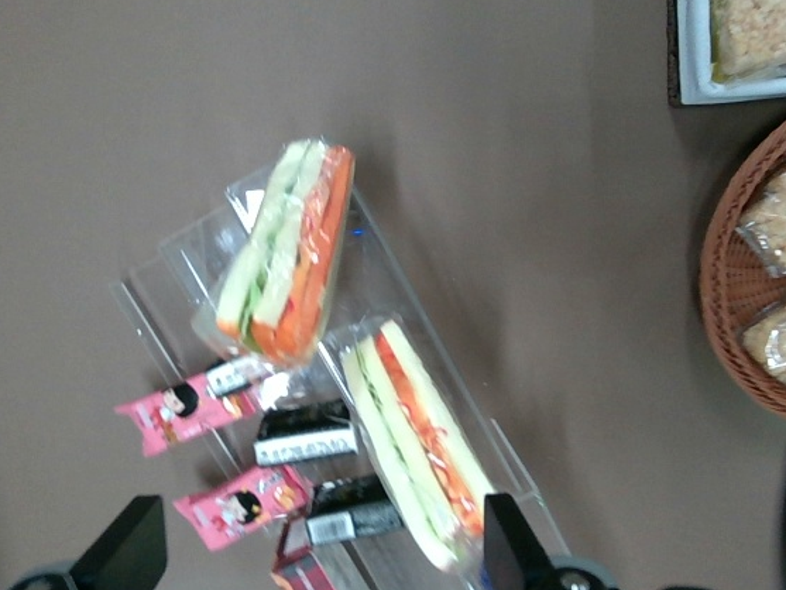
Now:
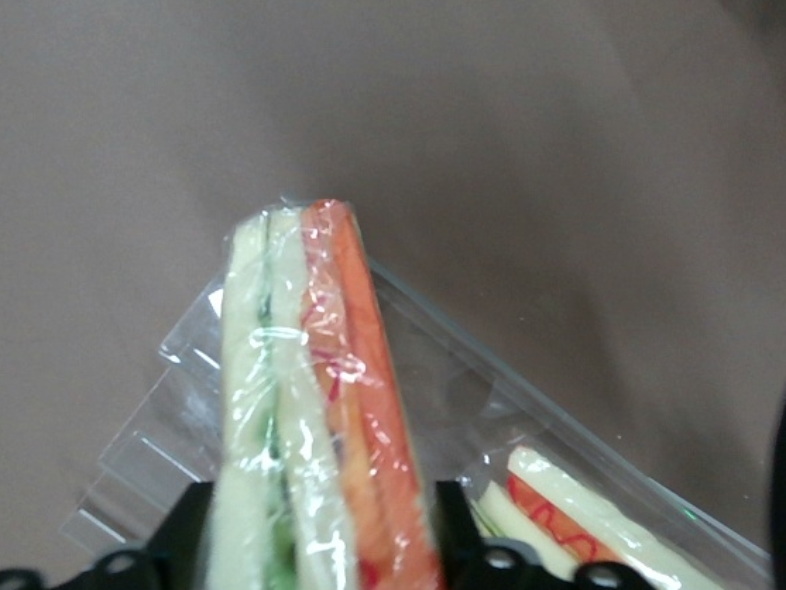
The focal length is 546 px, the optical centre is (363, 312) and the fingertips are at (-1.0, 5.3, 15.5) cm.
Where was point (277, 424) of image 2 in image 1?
[276, 237]
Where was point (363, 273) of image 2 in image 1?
[344, 190]
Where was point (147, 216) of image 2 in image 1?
[238, 109]
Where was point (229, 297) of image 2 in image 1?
[274, 175]
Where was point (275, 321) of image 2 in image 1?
[293, 194]
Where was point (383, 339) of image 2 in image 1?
[337, 220]
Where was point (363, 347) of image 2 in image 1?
[328, 222]
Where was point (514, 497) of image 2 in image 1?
[377, 345]
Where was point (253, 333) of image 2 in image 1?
[281, 195]
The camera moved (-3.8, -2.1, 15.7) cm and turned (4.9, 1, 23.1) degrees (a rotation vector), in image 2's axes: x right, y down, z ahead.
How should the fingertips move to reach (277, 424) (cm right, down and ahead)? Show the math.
In image 1: (276, 237)
Lens distortion: small
With the camera's turn undone = (276, 237) rotated by (-4.9, -1, -23.1) degrees = (254, 325)
Parallax in y = 325 - 424 = -99 px
Pixels from centre = 325 - 312 = 13 px
Depth = (focal length * move down - pixels from centre * move ahead) / parallax = (546 * (-2.1) - 13 * 15.7) / (-99) = (-1146.6 - 204.1) / (-99) = -1350.7 / (-99) = 13.6 cm
Right of the camera = (x - centre x) * depth / focal length = (277 - 363) * 13.6 / 546 = -2.1 cm
Down from the camera = (y - centre y) * depth / focal length = (424 - 312) * 13.6 / 546 = 2.8 cm
From the fingertips = (right, down, depth) - fingertips = (-2.1, 2.8, 13.6) - (-1.0, 5.3, 15.5) = (-1.1, -2.5, -1.9) cm
Would closing now pinch that exact spot? no
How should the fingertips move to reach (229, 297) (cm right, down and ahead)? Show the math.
In image 1: (274, 175)
Lens distortion: small
With the camera's turn undone = (274, 175) rotated by (-4.9, -1, -23.1) degrees = (229, 269)
Parallax in y = 269 - 297 = -28 px
Pixels from centre = 269 - 312 = -43 px
Depth = (focal length * move down - pixels from centre * move ahead) / parallax = (546 * (-2.1) - (-43) * 15.7) / (-28) = (-1146.6 - (-675.1)) / (-28) = -471.5 / (-28) = 16.8 cm
Right of the camera = (x - centre x) * depth / focal length = (229 - 363) * 16.8 / 546 = -4.1 cm
Down from the camera = (y - centre y) * depth / focal length = (297 - 312) * 16.8 / 546 = -0.5 cm
From the fingertips = (right, down, depth) - fingertips = (-4.1, -0.5, 16.8) - (-1.0, 5.3, 15.5) = (-3.1, -5.8, 1.3) cm
Would closing now pinch that exact spot? no
